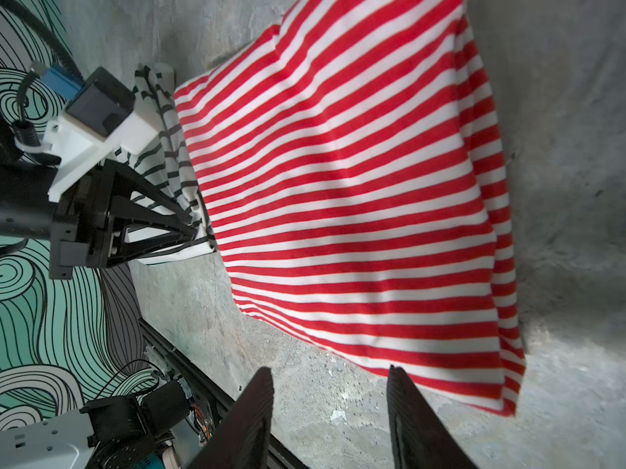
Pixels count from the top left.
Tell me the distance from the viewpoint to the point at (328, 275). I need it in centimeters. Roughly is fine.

roughly 14 centimeters

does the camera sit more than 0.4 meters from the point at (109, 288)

yes

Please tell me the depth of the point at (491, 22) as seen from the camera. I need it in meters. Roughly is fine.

roughly 0.09 meters

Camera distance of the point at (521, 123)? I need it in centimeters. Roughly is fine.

roughly 9 centimeters

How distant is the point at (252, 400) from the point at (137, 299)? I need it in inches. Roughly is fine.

roughly 29 inches

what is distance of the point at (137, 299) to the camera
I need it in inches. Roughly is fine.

roughly 26 inches

